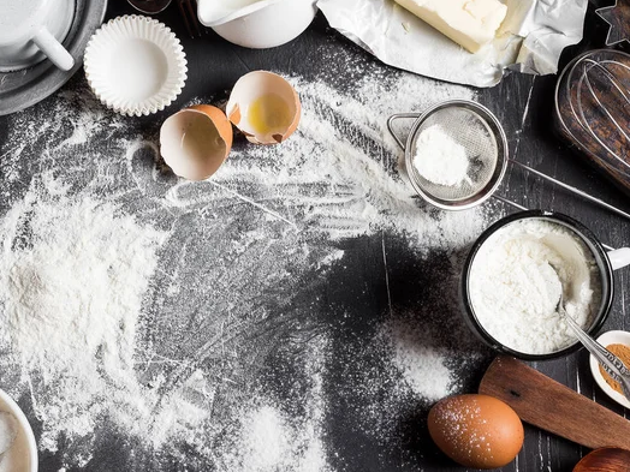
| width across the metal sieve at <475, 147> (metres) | 0.066 |
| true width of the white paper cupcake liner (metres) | 0.064 |
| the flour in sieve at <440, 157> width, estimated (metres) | 0.039 |
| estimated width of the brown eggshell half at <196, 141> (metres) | 0.044 |
